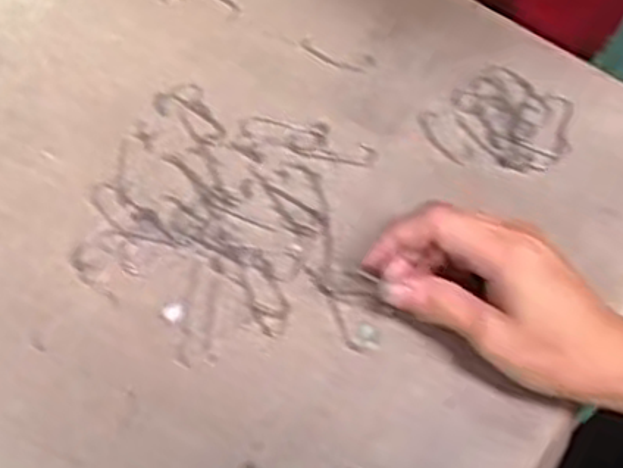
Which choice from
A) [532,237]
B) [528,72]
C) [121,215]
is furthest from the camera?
[528,72]

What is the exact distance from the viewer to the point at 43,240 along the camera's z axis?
0.49 meters

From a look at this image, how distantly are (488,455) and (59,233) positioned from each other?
236mm

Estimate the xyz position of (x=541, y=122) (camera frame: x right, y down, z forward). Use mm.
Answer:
(127, -61, 542)

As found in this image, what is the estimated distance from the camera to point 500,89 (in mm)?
548

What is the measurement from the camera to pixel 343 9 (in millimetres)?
568

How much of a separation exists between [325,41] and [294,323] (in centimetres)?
17.2

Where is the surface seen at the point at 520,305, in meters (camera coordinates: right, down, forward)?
(0.092, 0.031, 0.433)

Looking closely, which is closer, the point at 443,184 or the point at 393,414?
the point at 393,414

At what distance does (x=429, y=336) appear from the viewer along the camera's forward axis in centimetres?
48.0

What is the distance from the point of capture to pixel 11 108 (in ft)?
1.72

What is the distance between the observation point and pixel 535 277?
0.43 metres

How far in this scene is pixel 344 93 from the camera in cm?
54.2

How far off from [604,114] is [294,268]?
200 millimetres

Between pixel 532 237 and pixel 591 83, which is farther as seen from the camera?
pixel 591 83

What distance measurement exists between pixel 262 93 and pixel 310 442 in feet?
0.64

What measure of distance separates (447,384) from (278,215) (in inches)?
4.76

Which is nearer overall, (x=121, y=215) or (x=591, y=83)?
(x=121, y=215)

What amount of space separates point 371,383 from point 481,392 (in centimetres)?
5.3

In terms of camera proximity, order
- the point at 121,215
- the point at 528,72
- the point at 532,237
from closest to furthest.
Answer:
the point at 532,237
the point at 121,215
the point at 528,72

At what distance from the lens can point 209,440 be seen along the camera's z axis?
45.1 centimetres

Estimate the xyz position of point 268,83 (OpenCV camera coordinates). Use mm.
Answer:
(-24, -84, 542)

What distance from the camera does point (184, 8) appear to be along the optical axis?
0.56m
